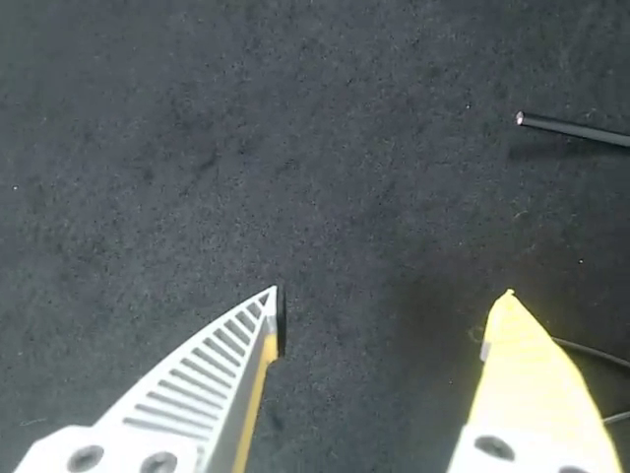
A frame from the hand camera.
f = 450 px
Question: What's the depth to point (245, 286)? Answer in m.
Answer: around 0.192 m

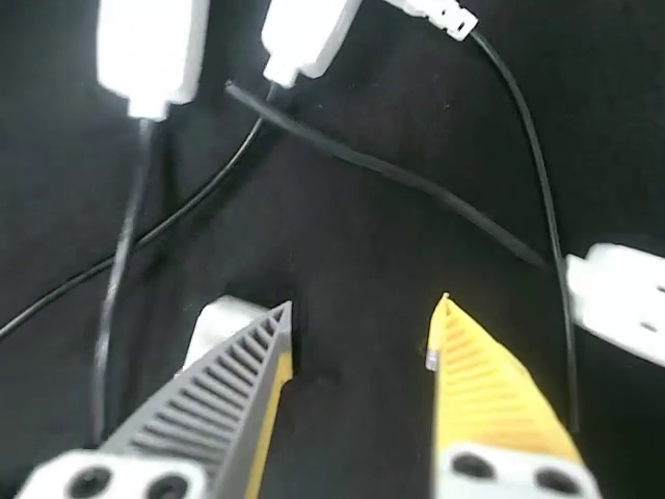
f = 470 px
Question: What's the depth to point (480, 160)? Answer in m.
Answer: around 0.160 m

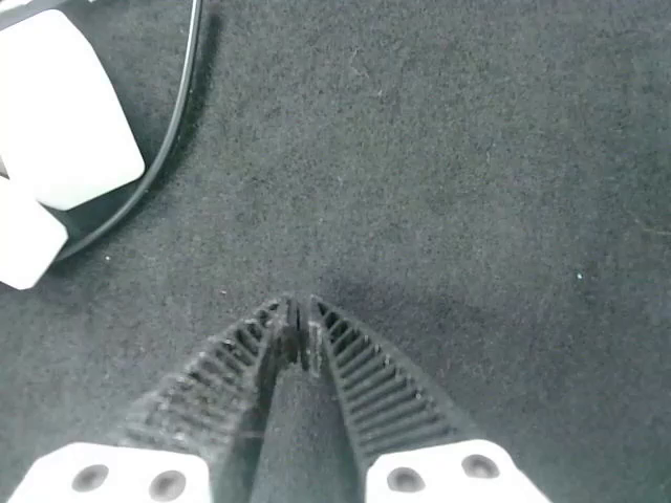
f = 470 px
Question: What's the depth to point (484, 18)? Answer in m.
Answer: around 0.147 m

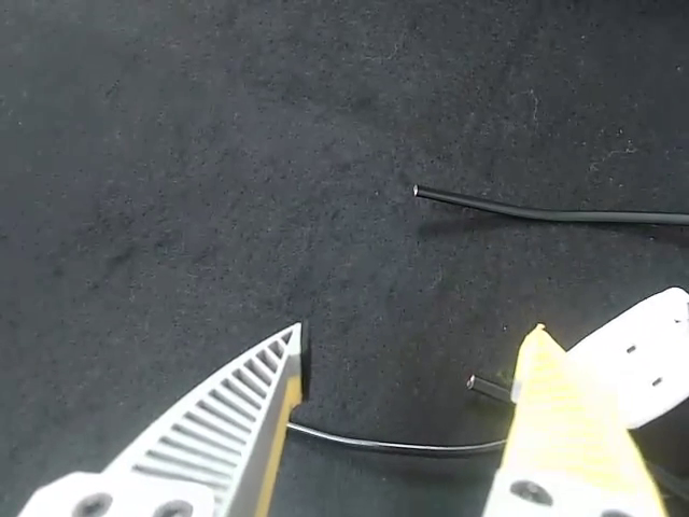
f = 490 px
Question: What's the depth to point (124, 375)? Answer in m.
Answer: around 0.188 m

